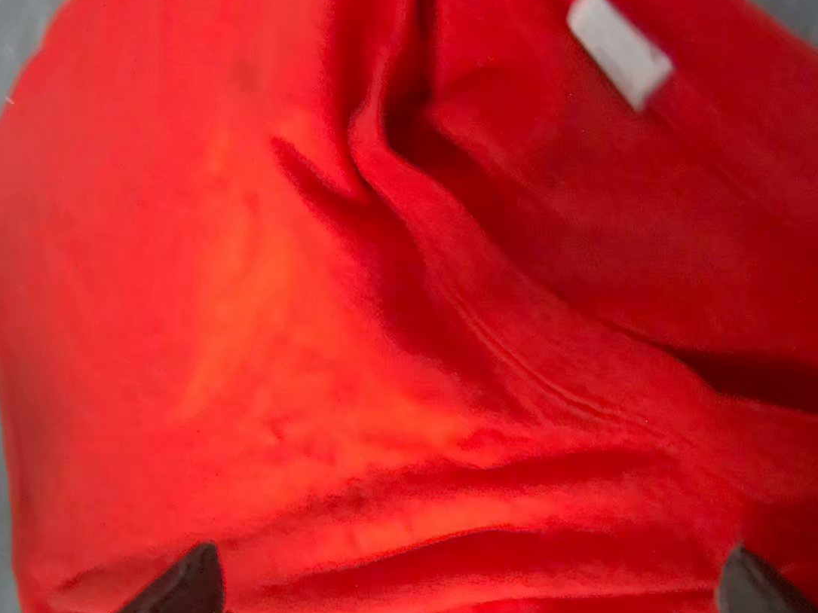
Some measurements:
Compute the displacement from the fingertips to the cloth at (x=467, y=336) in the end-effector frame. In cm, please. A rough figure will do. left by 0; up by 1; forward by 6
